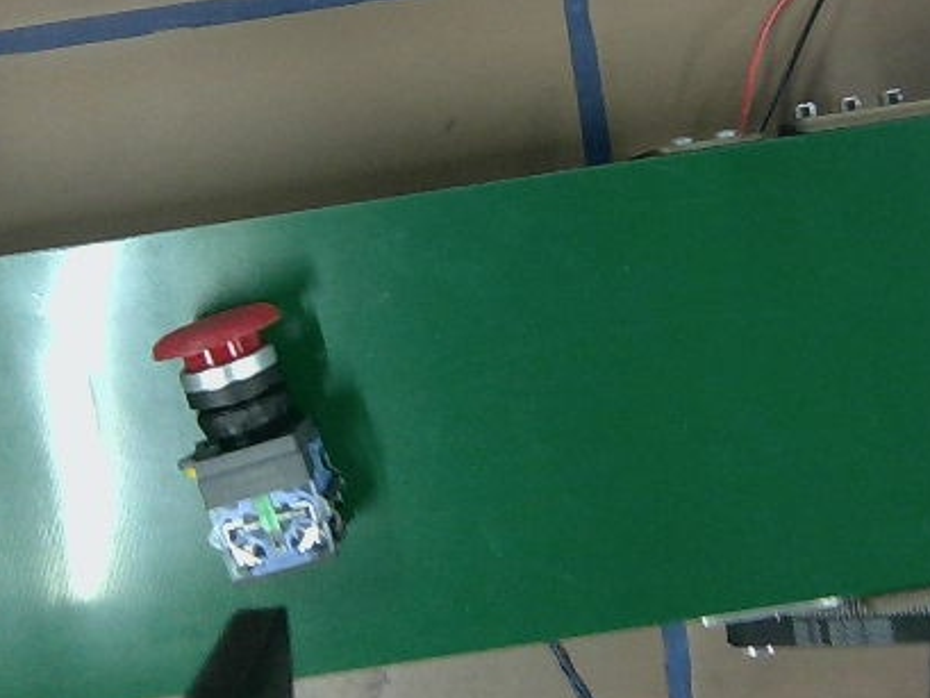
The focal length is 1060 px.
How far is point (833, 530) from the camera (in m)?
0.34
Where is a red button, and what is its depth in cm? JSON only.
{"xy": [217, 339], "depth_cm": 32.3}
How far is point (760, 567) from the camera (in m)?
0.34
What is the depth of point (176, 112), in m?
0.41
